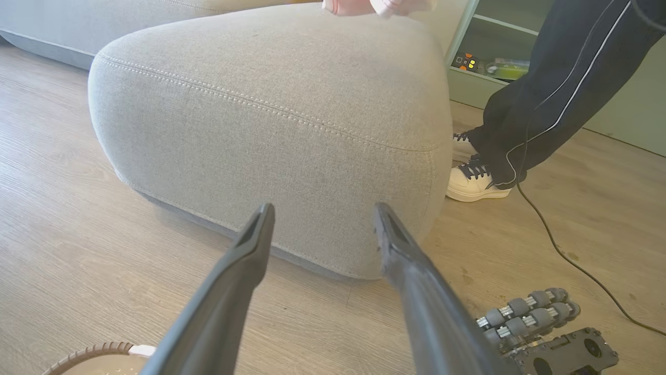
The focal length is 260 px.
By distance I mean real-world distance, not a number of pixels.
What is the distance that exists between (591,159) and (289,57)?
1.710 metres

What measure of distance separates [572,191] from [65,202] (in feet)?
5.338

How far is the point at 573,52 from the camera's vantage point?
0.521 m

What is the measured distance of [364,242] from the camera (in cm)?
35.0

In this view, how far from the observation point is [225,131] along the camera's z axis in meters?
0.325

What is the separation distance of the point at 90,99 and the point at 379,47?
482 millimetres

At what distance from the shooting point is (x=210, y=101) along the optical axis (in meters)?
0.320

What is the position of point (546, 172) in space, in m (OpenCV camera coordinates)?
(0.937, -0.033, 1.083)

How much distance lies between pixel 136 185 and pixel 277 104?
33.2cm

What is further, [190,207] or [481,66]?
[481,66]

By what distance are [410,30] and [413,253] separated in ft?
2.562

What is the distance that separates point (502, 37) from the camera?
132.1 centimetres

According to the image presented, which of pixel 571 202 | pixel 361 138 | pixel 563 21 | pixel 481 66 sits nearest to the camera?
pixel 361 138

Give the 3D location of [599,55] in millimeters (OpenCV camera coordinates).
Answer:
(546, -254, 485)

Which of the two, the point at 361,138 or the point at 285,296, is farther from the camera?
the point at 285,296

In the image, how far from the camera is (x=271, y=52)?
0.370 m

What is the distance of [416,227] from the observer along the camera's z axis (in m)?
0.339

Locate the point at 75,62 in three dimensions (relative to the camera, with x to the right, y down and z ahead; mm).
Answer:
(-949, -434, 891)

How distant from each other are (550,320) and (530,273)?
1.333ft

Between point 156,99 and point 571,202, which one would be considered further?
point 571,202

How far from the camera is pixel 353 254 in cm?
37.2

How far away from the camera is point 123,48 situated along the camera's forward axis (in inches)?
13.72

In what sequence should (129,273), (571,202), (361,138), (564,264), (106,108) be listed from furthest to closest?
(571,202), (564,264), (129,273), (106,108), (361,138)
